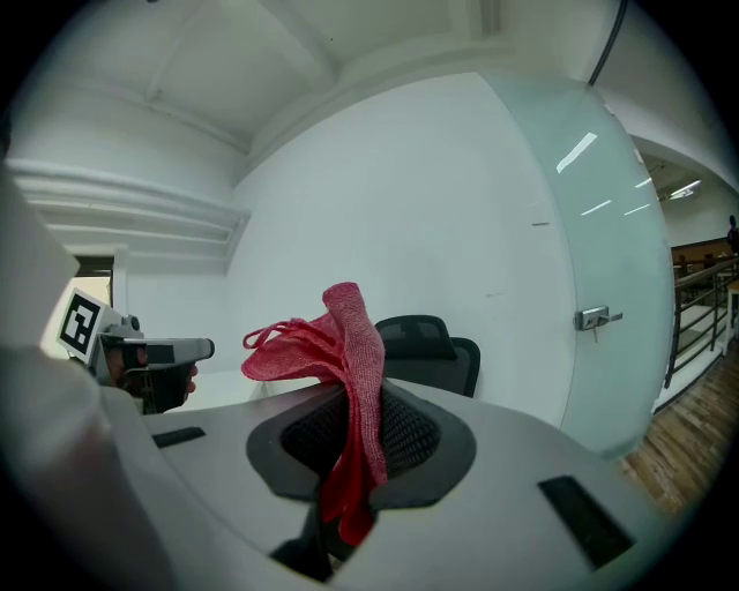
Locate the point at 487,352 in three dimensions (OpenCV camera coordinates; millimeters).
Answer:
(523, 263, 658)

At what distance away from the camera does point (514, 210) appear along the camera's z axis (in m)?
0.595

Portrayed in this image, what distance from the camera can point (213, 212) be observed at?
1.133m

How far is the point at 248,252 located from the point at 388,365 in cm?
141.0

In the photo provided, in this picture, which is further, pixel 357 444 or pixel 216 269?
pixel 216 269

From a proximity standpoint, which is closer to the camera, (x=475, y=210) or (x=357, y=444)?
(x=357, y=444)

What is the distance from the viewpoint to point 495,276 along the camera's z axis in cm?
64.7

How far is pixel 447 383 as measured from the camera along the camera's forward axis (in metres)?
0.619

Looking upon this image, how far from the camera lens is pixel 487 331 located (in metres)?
0.661

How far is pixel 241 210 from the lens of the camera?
125.8 centimetres

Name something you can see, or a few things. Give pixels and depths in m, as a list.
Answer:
- cloth (335, 346): 0.101 m

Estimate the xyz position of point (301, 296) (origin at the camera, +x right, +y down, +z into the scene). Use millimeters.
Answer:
(-419, 20, 1054)

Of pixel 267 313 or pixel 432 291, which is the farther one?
pixel 267 313

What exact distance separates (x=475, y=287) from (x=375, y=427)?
0.757 m

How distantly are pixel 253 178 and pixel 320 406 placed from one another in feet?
6.528

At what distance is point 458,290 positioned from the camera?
0.711 metres

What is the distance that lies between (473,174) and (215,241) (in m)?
2.184

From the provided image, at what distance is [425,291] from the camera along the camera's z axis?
30.27 inches
